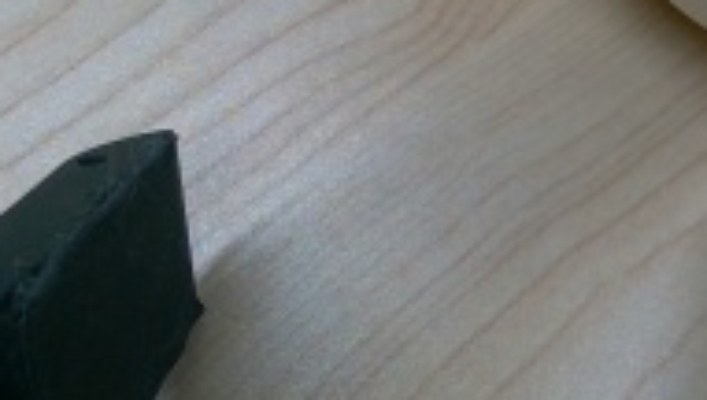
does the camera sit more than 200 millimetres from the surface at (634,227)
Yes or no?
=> No
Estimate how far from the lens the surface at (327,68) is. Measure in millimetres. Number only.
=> 135
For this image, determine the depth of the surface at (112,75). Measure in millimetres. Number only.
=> 135
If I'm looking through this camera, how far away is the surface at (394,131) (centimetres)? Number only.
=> 13.0
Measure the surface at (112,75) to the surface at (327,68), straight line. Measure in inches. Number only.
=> 1.4
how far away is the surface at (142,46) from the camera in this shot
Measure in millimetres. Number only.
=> 137
